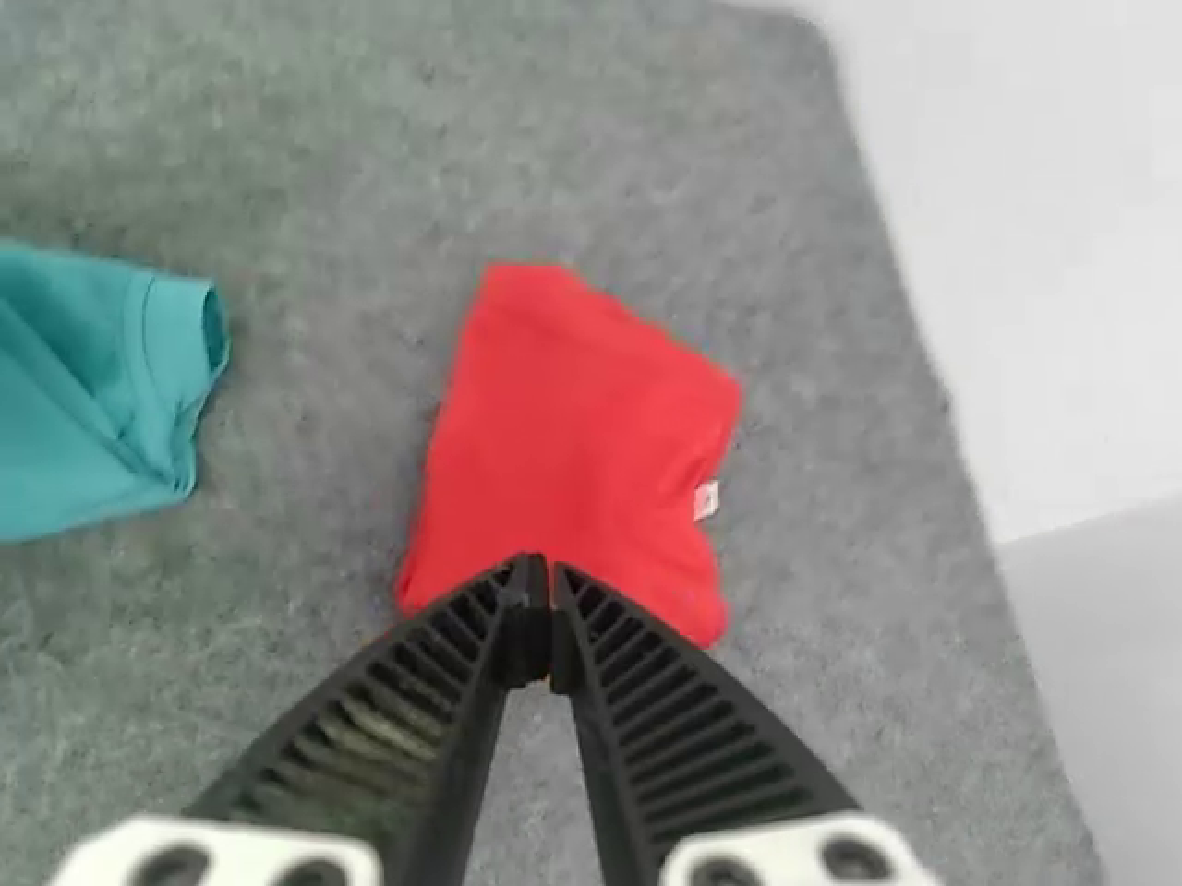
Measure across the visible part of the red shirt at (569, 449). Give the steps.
Physical size ≈ 12.6 cm
Endpoints: (433, 434), (717, 466)
Size in the image = √((717 - 433)² + (466 - 434)²) = 286 px
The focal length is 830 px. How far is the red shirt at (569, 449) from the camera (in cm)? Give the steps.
Depth = focal length × physical size / size in the image = 830 × 12.6 / 286 = 36.6 cm
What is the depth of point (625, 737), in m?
0.10
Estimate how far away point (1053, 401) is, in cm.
49.3
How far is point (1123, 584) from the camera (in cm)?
46.3
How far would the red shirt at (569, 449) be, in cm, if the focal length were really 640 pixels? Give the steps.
Depth = focal length × physical size / size in the image = 640 × 12.6 / 286 = 28.2 cm
